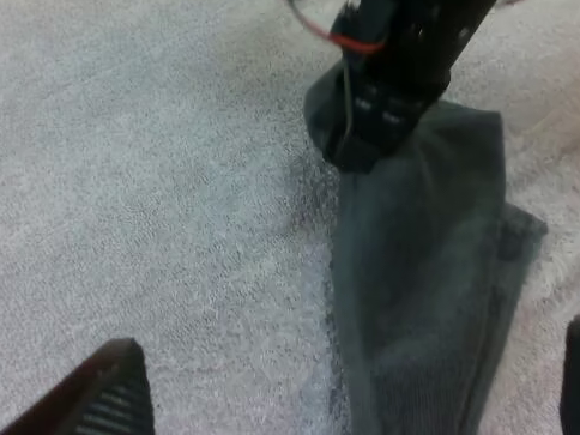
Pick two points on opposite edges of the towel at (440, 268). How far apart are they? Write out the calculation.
Physical size ~ 12.2 cm
Edge pixels: (332, 267), (526, 269)
Size in pixels = sqrt((526 - 332)**2 + (269 - 267)**2) = 194 px
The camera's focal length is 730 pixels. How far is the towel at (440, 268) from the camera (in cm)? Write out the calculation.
Distance = focal length * physical size / size in pixels = 730 * 12.2 / 194 = 45.9 cm
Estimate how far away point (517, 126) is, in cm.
50.7
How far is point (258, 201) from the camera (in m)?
0.45
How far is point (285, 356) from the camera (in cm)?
41.0
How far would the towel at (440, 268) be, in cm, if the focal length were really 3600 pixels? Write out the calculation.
Distance = focal length * physical size / size in pixels = 3600 * 12.2 / 194 = 226.4 cm
